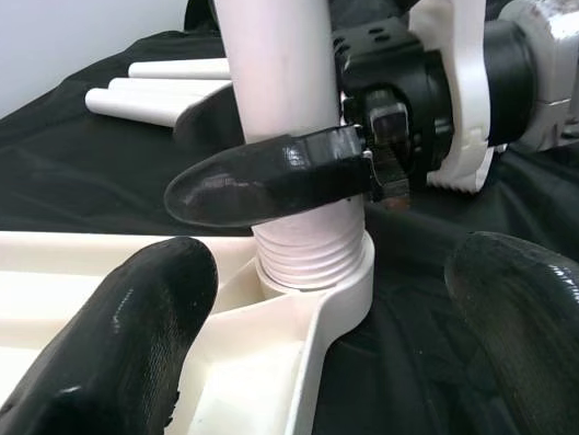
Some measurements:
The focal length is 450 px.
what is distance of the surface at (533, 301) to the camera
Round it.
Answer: Roughly 7 centimetres.
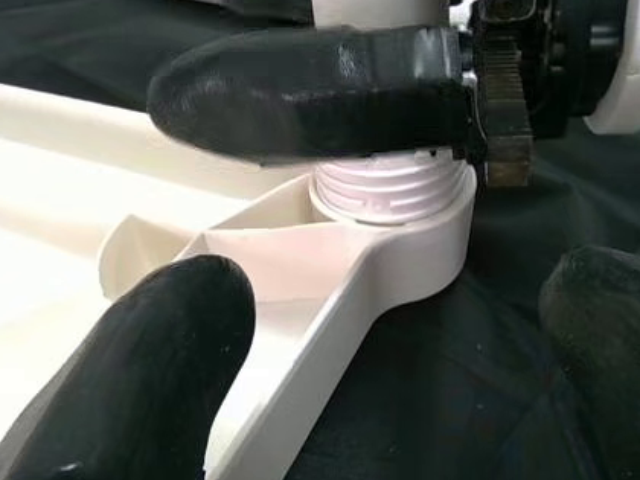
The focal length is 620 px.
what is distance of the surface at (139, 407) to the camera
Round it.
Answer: Roughly 6 centimetres.
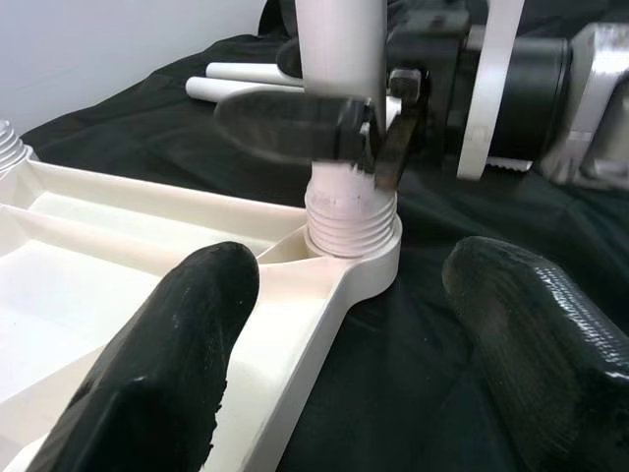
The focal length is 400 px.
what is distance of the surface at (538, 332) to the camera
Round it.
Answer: Roughly 7 centimetres.
